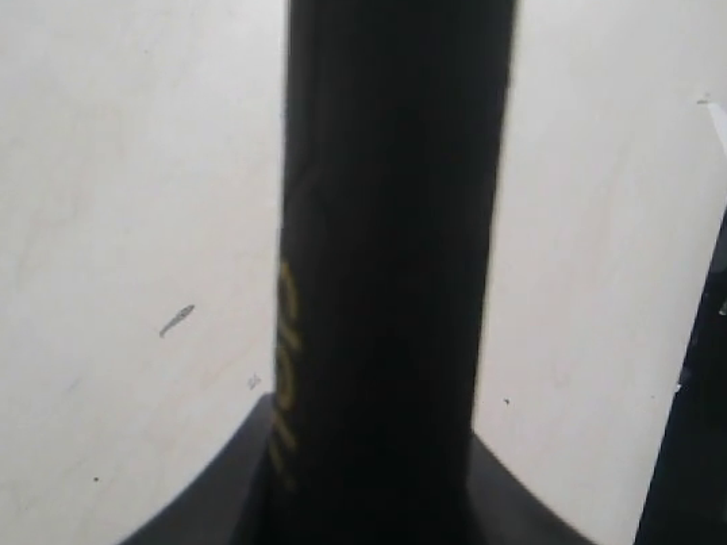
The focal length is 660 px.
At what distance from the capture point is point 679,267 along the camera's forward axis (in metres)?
0.329

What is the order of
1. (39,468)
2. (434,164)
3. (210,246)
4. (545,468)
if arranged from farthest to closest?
(545,468) → (210,246) → (39,468) → (434,164)

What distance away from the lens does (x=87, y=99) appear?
8.02 inches

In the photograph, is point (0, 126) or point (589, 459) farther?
point (589, 459)

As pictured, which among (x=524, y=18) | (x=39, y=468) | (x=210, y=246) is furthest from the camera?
(x=524, y=18)

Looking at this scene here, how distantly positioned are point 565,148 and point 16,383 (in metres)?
0.238

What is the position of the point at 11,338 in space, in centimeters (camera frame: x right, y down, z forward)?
(-9.7, 1.8, 18.4)

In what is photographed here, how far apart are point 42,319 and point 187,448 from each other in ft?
0.185

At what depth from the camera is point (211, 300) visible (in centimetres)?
21.3

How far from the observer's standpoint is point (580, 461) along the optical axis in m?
0.279

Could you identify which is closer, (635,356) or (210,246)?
(210,246)

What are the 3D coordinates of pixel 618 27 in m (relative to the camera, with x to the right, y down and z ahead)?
(0.126, -0.122, 0.334)

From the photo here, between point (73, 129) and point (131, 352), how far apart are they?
70mm

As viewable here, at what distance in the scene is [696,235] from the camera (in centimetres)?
33.9

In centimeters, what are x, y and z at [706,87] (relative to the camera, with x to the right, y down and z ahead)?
(18.3, -9.9, 36.2)

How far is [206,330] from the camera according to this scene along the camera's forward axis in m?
0.211

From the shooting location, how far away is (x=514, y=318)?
0.898 ft

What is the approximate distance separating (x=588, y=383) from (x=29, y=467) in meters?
0.215

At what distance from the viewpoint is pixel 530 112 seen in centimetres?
29.6

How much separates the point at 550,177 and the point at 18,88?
211 millimetres

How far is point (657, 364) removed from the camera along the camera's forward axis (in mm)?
311

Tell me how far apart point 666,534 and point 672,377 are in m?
0.069

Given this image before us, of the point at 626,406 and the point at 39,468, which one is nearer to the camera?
the point at 39,468
